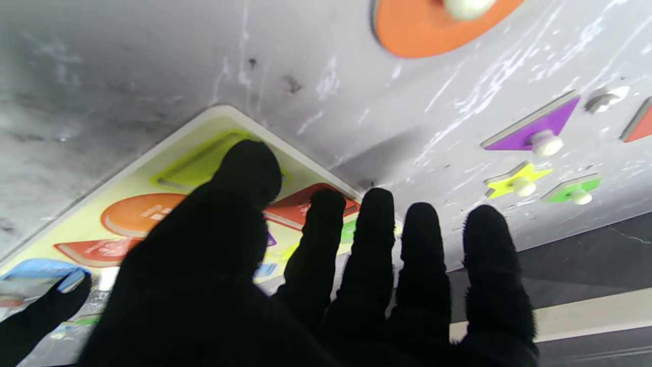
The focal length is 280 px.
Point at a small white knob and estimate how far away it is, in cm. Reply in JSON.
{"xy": [546, 141], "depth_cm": 13.8}
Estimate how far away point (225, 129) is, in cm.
10.5
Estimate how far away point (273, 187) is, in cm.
9.2
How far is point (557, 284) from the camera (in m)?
0.378
